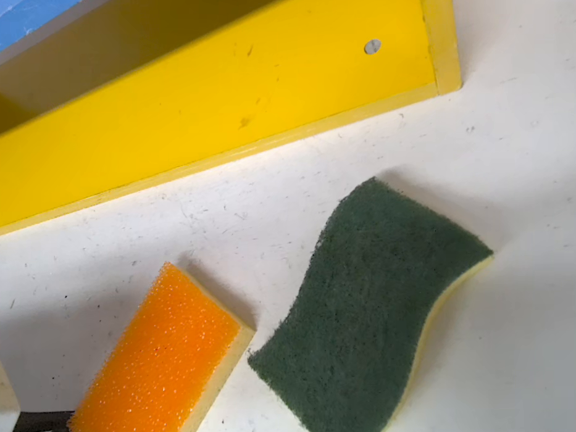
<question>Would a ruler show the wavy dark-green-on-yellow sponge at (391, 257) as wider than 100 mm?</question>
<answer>No</answer>
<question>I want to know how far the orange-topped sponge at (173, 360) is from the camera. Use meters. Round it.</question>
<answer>Approximately 0.24 m</answer>
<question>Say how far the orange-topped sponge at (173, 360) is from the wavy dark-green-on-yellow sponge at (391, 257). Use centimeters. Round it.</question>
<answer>Approximately 13 cm</answer>
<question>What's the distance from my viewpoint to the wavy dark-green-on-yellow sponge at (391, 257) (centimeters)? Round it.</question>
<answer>Approximately 19 cm</answer>
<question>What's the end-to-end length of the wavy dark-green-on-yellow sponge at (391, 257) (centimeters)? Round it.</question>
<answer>Approximately 11 cm</answer>
